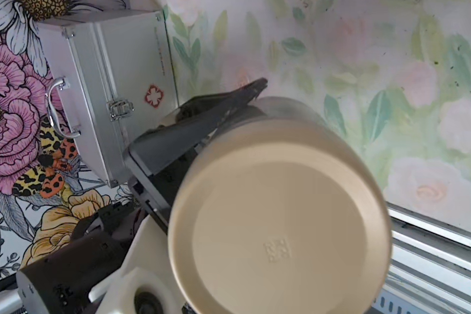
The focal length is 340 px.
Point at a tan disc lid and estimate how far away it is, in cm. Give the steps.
Location: (279, 227)
Edges: (169, 233), (390, 233)
Apparent size = 390 - 169 = 221 px
Physical size: about 7.3 cm
Distance from the camera = focal length * physical size / apparent size = 340 * 7.3 / 221 = 11.2 cm
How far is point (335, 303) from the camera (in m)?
0.12
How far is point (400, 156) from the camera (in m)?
0.34
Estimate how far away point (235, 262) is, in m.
0.12
